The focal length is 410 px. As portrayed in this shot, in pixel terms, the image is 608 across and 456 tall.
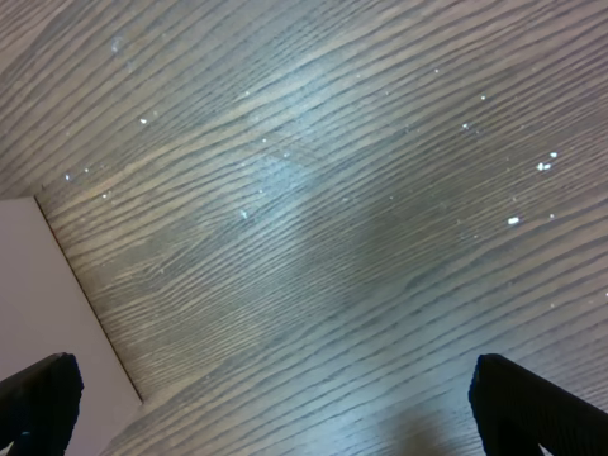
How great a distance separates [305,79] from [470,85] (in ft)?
0.342

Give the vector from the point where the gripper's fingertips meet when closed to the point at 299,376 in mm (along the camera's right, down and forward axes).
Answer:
(4, 77, 214)

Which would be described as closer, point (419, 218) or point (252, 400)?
point (419, 218)

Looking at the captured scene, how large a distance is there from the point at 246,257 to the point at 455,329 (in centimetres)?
15.4

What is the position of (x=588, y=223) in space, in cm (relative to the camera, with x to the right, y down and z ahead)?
(18.0, -0.3, 27.5)

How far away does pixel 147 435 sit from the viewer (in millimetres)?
328

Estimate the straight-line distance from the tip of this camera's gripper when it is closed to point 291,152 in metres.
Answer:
0.207

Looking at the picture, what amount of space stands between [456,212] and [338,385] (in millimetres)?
150

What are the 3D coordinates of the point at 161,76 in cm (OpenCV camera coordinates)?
(-10.1, -10.7, 28.1)

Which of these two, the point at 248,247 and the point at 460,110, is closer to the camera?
the point at 460,110

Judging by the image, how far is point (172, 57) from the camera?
27.9 cm

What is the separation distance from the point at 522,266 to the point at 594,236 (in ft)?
0.151

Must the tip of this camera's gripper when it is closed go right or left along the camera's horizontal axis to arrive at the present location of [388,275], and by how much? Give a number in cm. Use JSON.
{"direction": "right", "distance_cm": 6.6}

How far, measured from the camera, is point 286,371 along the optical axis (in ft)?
1.013

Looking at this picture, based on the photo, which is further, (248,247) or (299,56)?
(248,247)

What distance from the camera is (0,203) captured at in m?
0.271

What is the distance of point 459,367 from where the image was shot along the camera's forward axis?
0.297 m

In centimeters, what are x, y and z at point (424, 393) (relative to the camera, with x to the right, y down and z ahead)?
(8.6, 11.9, 30.2)

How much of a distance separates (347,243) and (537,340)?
0.143 meters

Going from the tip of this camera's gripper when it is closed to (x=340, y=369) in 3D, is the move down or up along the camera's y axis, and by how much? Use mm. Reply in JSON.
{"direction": "down", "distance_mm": 69}

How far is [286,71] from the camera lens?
0.274m

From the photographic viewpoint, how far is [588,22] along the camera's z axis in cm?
25.7

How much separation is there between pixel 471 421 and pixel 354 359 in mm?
93

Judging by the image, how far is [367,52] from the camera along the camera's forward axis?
269mm

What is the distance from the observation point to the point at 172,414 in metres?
0.323
